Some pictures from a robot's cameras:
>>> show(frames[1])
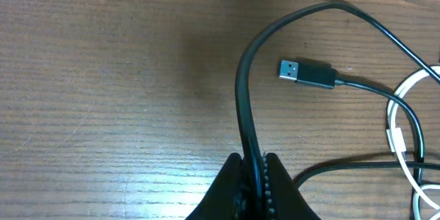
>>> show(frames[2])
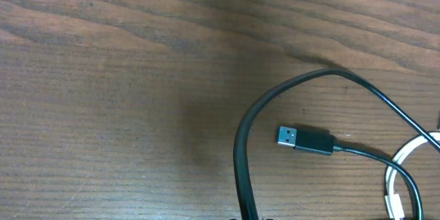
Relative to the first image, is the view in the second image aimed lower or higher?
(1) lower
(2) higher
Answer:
(2)
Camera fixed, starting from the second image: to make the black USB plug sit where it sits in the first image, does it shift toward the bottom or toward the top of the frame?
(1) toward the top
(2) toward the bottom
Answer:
(1)
